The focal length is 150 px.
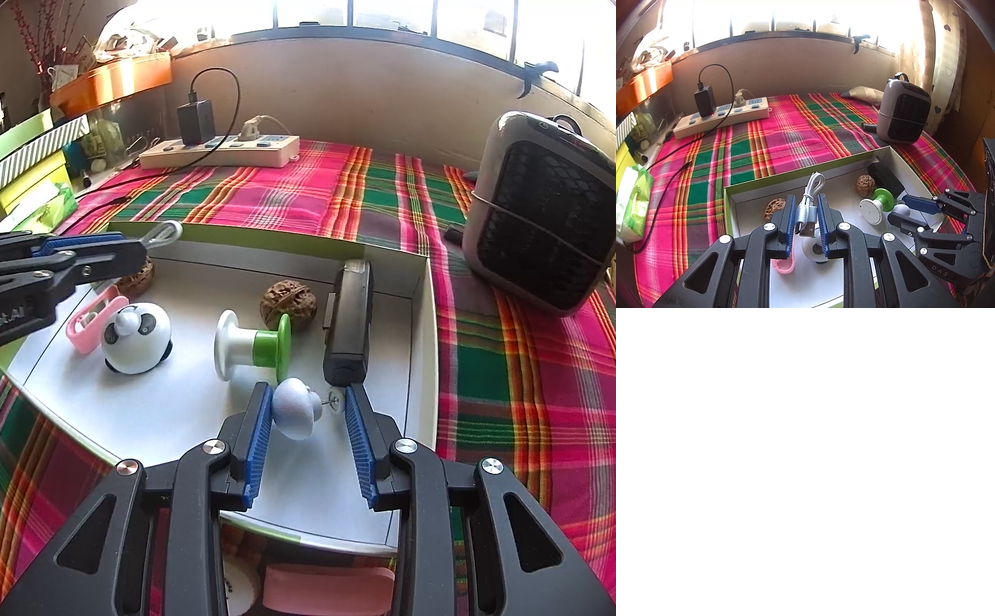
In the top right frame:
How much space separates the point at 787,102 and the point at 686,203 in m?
0.35

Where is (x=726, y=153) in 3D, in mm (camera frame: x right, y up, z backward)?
(-138, 13, -228)

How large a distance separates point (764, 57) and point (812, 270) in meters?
0.53

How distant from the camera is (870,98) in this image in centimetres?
40.3

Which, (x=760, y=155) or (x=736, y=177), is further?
(x=760, y=155)

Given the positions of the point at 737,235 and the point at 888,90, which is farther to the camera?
the point at 888,90

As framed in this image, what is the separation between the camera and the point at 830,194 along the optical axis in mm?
182

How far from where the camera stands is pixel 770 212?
0.14 m

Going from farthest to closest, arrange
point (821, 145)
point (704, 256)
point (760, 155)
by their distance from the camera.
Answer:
point (821, 145)
point (760, 155)
point (704, 256)

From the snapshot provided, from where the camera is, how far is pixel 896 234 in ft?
0.46

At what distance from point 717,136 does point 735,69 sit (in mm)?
272

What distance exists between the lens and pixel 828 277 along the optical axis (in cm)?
11.0

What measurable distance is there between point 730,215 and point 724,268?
9.5 centimetres

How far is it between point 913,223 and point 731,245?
0.537ft

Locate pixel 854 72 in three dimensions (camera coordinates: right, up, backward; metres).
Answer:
(0.194, 0.352, -0.479)

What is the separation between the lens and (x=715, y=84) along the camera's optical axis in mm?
369

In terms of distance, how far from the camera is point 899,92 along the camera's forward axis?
0.20 m

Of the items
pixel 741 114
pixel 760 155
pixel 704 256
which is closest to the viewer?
pixel 704 256

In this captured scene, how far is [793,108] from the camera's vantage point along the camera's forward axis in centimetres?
35.6

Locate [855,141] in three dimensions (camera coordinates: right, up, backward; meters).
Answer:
(0.096, 0.039, -0.269)

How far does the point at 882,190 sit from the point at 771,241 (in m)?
0.14

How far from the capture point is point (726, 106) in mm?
316

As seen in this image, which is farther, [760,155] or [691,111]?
[691,111]
